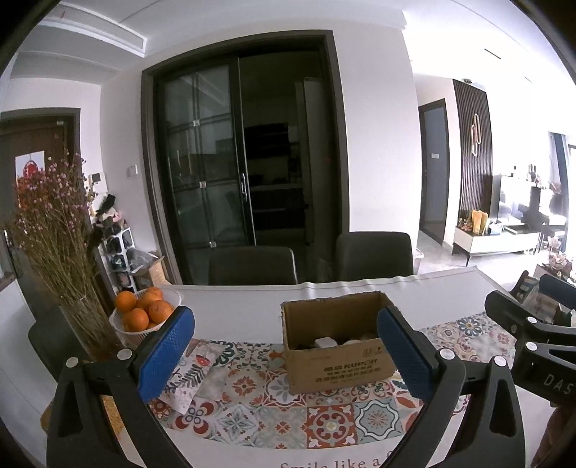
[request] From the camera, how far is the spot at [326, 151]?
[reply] 160.2 centimeters from the camera.
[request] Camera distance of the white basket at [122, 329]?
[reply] 48.9 centimeters, roughly.
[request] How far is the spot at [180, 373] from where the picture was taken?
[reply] Looks like 38.1 centimeters.
